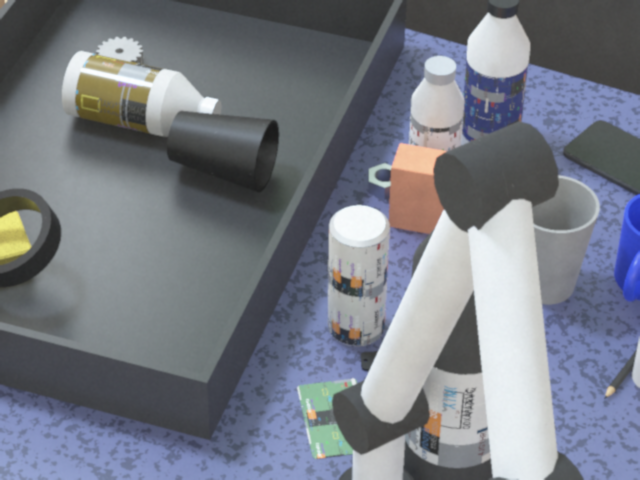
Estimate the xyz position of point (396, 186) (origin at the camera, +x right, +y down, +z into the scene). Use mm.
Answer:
(74, -52, 1680)

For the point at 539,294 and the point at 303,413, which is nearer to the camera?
the point at 539,294

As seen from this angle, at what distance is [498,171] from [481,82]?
2.283ft

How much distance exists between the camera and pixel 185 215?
1.724 metres

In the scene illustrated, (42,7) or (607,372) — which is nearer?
(607,372)

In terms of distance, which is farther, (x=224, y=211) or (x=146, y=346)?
(x=224, y=211)

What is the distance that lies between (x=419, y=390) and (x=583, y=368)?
0.317 meters

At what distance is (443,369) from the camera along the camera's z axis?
1369mm

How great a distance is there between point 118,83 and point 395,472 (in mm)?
578

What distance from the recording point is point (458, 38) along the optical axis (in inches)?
83.46

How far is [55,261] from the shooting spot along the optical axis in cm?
167.5

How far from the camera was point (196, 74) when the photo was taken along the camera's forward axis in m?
1.888

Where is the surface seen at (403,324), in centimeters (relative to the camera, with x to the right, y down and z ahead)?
(5.9, 5.9, 122.2)

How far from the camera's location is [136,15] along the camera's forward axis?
196.6 cm

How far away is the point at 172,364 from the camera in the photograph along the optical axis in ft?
5.180

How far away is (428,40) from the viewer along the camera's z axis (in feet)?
6.369

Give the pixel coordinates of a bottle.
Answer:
[129,94]

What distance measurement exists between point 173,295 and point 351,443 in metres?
0.338
